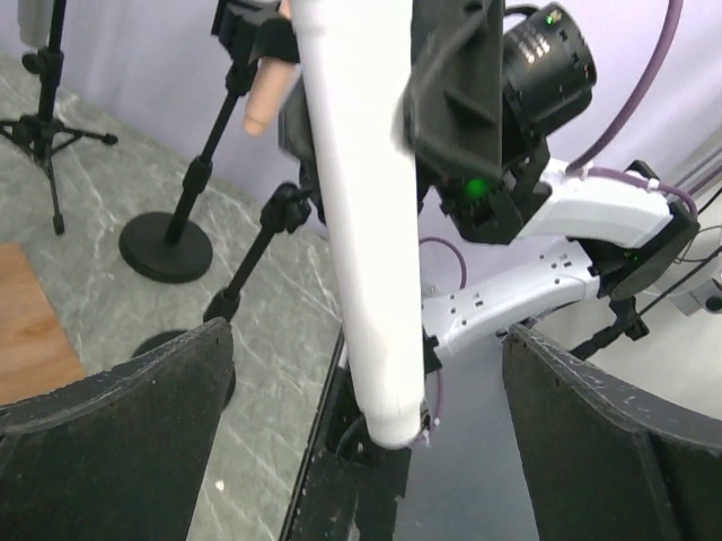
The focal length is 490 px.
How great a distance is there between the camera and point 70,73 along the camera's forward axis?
0.75 metres

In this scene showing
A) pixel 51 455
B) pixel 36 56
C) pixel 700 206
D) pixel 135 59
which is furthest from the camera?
pixel 135 59

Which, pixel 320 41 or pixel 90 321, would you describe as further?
pixel 90 321

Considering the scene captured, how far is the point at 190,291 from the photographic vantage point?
1.984 feet

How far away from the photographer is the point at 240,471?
0.49 metres

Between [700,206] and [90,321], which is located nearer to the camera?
[90,321]

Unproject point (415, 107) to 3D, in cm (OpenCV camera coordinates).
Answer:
(1.6, -4.7, 14.1)

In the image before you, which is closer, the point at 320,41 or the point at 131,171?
the point at 320,41

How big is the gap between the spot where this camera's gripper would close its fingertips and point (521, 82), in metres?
0.20

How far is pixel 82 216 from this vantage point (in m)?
0.59

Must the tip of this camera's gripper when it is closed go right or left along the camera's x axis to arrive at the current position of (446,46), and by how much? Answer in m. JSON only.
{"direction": "right", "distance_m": 0.026}

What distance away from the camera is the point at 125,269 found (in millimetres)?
579

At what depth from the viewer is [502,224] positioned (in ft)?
1.11

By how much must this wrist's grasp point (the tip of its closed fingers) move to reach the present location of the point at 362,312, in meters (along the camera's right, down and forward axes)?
(-0.001, -0.003, 0.030)

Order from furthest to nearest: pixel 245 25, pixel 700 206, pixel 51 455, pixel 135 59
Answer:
pixel 135 59, pixel 700 206, pixel 245 25, pixel 51 455

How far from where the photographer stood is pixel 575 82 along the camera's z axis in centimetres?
28.1

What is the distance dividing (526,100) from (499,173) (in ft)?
0.38

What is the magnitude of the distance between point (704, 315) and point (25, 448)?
1.26 metres

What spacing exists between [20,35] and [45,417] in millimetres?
607

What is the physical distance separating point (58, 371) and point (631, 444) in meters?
0.51

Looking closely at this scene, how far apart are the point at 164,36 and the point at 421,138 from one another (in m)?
0.68

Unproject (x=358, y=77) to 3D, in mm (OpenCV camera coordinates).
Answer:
(-1, -55, 139)

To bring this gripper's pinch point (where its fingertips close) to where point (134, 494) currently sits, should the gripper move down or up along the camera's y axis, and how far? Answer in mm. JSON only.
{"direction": "down", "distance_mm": 24}

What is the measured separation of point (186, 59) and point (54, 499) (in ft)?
2.45

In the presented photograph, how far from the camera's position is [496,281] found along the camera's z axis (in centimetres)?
53.5

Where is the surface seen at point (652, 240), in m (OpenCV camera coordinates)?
(0.288, -0.030, 0.464)

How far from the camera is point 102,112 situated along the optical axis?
28.71 inches
